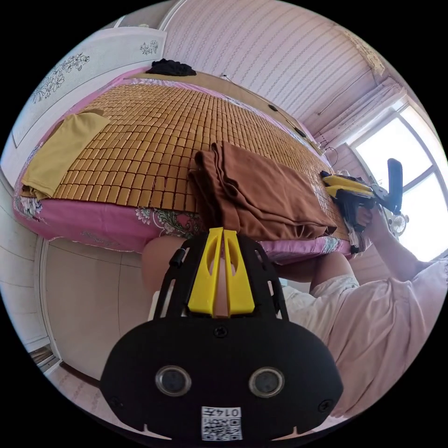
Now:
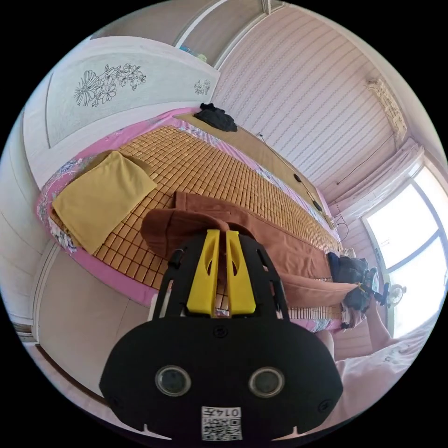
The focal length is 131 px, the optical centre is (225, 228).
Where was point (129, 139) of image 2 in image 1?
[83, 107]
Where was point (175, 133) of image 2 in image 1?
[127, 87]
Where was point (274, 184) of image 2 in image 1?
[245, 108]
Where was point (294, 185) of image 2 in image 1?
[270, 112]
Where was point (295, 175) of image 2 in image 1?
[270, 105]
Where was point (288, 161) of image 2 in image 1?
[260, 95]
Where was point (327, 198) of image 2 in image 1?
[310, 130]
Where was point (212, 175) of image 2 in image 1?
[170, 103]
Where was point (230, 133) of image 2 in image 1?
[188, 77]
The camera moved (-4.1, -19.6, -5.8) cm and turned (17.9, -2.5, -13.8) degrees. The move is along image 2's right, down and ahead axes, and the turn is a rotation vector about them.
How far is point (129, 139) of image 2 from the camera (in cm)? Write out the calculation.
Same point in image 1: (83, 107)
Lens distortion: too large to triangulate
Depth ≈ 47.9 cm
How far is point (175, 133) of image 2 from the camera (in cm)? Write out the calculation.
Same point in image 1: (127, 87)
Lens distortion: too large to triangulate
Depth ≈ 68.6 cm
